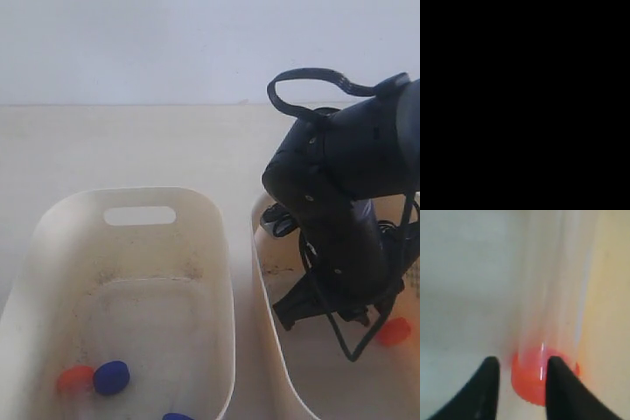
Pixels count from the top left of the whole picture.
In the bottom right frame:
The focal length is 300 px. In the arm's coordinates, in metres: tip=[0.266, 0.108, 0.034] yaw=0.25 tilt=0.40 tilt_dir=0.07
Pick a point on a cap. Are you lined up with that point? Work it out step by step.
Cap: at (528, 384)
Spot straight below the gripper: (496, 333)
Error right in the picture ~ 0.010 m
Error up in the picture ~ -0.020 m
Picture right, in the arm's axes = (cos(yaw), sin(yaw)) = (cos(0.25), sin(0.25)) = (0.969, 0.247)
Picture up, in the arm's axes = (-sin(yaw), cos(yaw)) = (-0.247, 0.969)
Move = error right * picture right + error up * picture up = 0.010 * (0.969, 0.247) + (-0.020) * (-0.247, 0.969) = (0.015, -0.017) m
Target = tip + move = (0.266, 0.108) + (0.015, -0.017) = (0.281, 0.091) m
Length of the move = sqrt(0.015**2 + (-0.017)**2) = 0.023 m
Lined up (within 0.02 m)? 0.023 >= 0.02, so no
